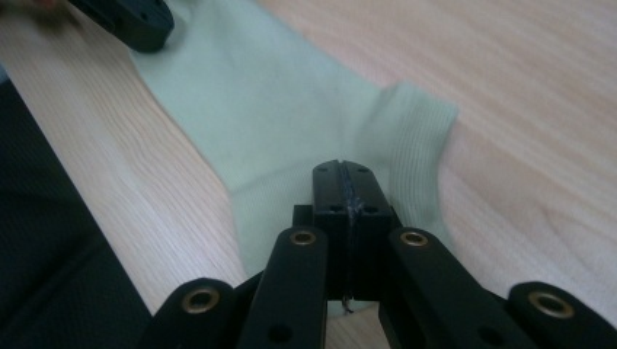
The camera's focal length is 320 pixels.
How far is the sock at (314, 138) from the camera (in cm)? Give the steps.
True size ≈ 11.1 cm
Edge pixels: (188, 138), (448, 138)
Apparent size = 448 - 188 = 260 px
Depth = focal length · true size / apparent size = 320 · 11.1 / 260 = 13.7 cm
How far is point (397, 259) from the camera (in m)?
0.07
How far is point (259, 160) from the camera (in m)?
0.12
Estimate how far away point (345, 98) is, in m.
0.14
